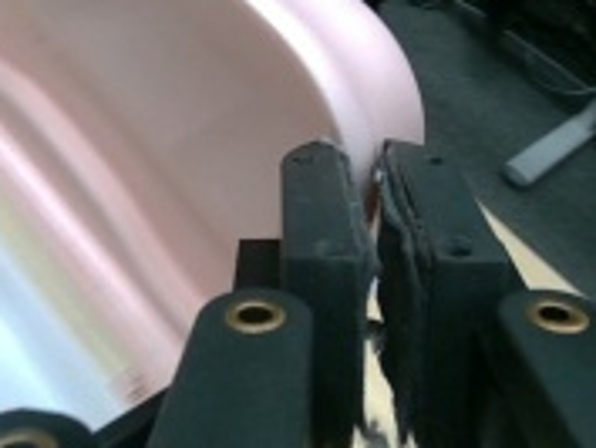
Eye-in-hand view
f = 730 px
Camera distance of the spot at <446, 58>?
[A] 3.18 metres [B] 1.95 metres
-> [B]
The spot at <446, 416> is how far from the camera?
[A] 0.04 metres [B] 0.08 metres
-> [B]
The spot at <429, 352> or the spot at <526, 106>: which one is nearer the camera?
[A] the spot at <526, 106> [B] the spot at <429, 352>
-> [B]
what depth is the spot at <564, 160> at
[A] 0.98 metres [B] 1.80 metres [C] 3.32 metres [D] 6.10 metres
-> [B]
Please identify which of the spot at <82, 328> and the spot at <409, 11> is nearest the camera.
[A] the spot at <82, 328> [B] the spot at <409, 11>
-> [A]
How far from the spot at <446, 58> is the spot at <564, 160>?
[A] 0.41 metres [B] 0.28 metres
-> [A]
